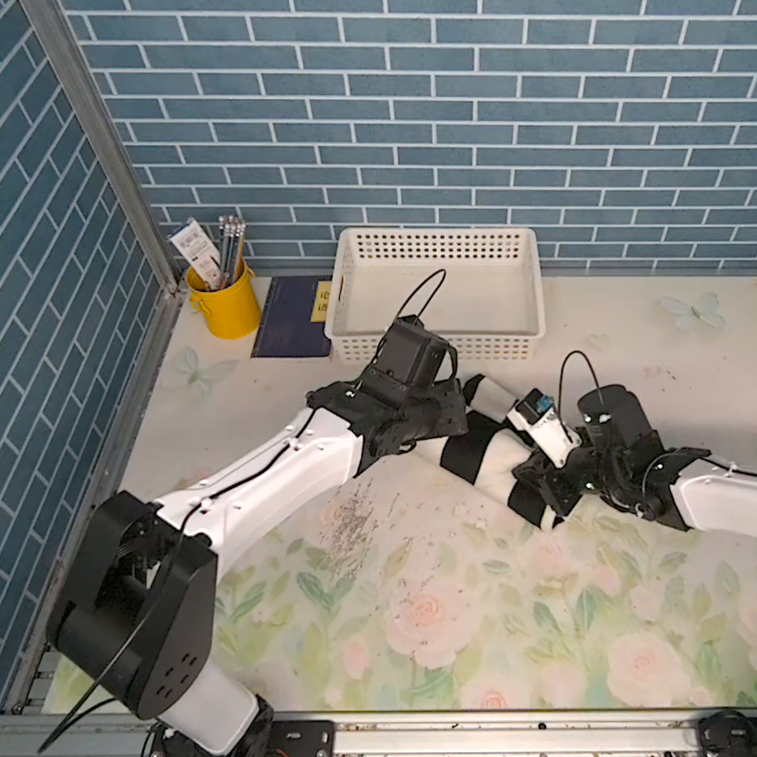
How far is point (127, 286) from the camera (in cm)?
113.1
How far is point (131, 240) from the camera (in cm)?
115.6
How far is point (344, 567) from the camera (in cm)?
89.0
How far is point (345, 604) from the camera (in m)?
0.862
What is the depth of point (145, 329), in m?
1.200
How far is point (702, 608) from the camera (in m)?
0.862
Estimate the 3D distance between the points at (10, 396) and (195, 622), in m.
0.548
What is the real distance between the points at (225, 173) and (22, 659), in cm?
73.4
